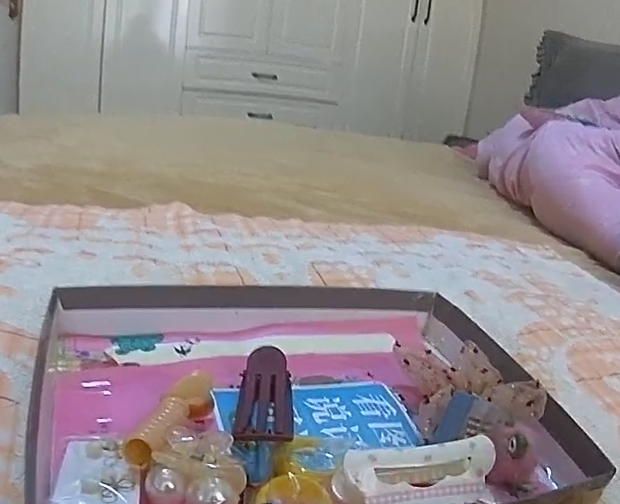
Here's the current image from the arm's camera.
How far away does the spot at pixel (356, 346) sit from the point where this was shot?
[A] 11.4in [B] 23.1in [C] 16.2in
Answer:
C
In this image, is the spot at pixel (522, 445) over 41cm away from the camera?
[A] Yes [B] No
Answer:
B
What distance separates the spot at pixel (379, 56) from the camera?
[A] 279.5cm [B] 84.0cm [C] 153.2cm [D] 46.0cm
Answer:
A
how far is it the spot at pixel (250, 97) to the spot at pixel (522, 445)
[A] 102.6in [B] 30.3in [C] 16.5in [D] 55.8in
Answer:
A
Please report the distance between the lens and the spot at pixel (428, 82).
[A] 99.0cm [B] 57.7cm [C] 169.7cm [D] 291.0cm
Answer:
D
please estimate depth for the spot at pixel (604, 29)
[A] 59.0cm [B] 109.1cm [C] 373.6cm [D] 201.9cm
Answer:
D
